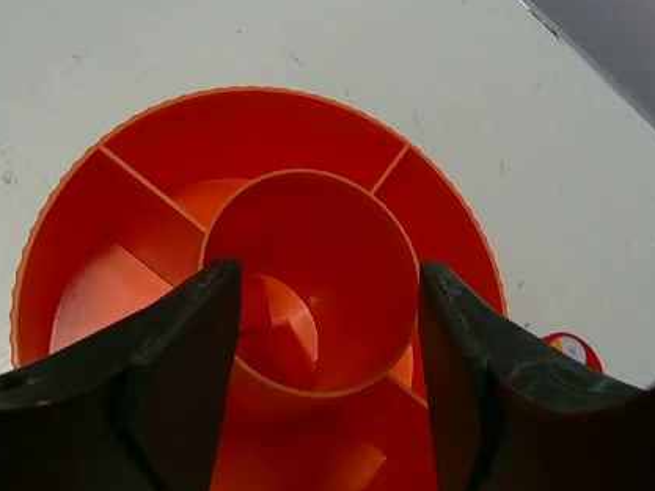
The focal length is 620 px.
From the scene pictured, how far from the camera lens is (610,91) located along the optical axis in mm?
408

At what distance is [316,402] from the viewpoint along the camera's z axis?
6.26 inches

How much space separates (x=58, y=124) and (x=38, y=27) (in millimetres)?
54

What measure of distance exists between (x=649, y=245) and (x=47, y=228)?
338 mm

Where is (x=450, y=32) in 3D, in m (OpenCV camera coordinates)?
(0.078, -0.135, 0.379)

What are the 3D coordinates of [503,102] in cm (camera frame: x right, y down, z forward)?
(10.9, -8.8, 37.2)

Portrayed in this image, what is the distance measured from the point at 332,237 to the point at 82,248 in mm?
91

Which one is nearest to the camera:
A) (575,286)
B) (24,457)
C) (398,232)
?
(24,457)

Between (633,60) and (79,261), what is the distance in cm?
40.8

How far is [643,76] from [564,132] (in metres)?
0.12

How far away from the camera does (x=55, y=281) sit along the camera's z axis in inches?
8.08

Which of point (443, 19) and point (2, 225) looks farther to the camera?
point (443, 19)

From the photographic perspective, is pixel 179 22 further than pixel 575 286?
No

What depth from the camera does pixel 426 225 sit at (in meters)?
0.23

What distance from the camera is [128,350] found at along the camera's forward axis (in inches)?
3.58

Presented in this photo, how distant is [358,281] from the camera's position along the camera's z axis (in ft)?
0.66

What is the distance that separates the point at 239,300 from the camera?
6.00 inches

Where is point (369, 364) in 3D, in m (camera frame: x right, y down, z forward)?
(0.012, 0.034, 0.180)

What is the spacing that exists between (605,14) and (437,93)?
0.18 meters

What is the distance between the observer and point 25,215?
0.26m

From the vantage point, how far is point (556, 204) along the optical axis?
357 mm

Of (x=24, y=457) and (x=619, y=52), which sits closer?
(x=24, y=457)

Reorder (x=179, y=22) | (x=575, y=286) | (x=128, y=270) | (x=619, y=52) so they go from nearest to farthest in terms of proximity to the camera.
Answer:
(x=128, y=270) < (x=179, y=22) < (x=575, y=286) < (x=619, y=52)
